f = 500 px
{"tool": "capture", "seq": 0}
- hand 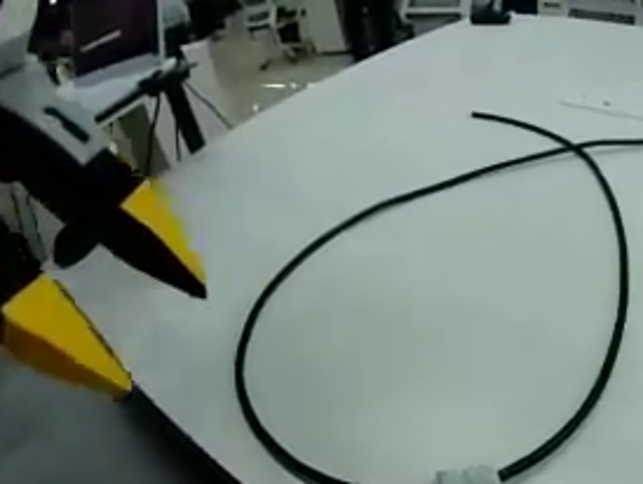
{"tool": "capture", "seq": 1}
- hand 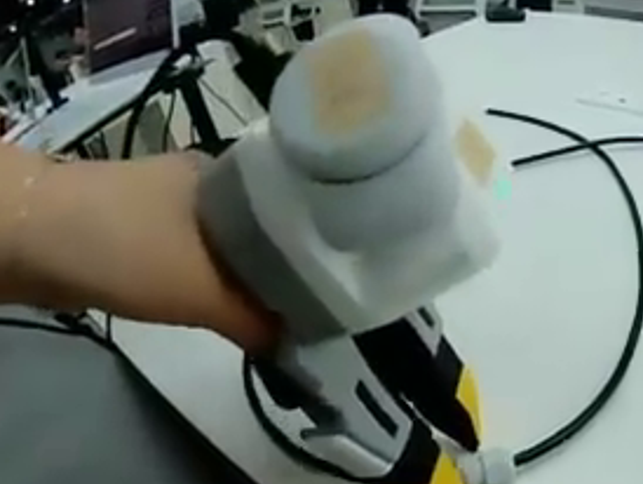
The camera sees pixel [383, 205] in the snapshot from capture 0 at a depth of 45.7 centimetres.
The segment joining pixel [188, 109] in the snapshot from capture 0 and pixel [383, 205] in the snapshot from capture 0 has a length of 56.2 centimetres.
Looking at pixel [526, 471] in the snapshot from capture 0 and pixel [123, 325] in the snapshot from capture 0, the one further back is pixel [123, 325] in the snapshot from capture 0.
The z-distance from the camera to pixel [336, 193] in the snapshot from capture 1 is 11.3 centimetres.
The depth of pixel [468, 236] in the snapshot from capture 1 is 11.6 centimetres.
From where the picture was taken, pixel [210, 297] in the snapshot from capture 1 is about 14.5 centimetres away.
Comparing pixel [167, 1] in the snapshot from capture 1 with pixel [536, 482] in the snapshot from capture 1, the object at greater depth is pixel [167, 1] in the snapshot from capture 1.
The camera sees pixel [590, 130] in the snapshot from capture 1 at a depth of 48.8 centimetres.
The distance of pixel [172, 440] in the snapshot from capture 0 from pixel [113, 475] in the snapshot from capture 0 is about 5.0 centimetres.
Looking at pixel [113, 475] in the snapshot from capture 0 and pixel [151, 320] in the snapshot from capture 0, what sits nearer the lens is pixel [113, 475] in the snapshot from capture 0.
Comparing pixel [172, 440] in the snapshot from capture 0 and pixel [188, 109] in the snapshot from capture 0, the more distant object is pixel [188, 109] in the snapshot from capture 0.
